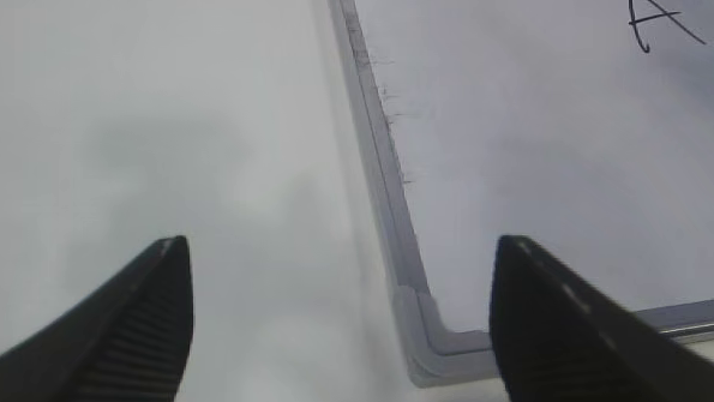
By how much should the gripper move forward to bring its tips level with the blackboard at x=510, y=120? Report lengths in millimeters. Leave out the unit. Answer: 264
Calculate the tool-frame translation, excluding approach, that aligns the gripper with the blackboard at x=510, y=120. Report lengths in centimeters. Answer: right 11.5, then down 6.5
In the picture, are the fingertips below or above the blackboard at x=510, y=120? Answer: below
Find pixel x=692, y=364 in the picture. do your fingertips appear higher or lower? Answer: higher
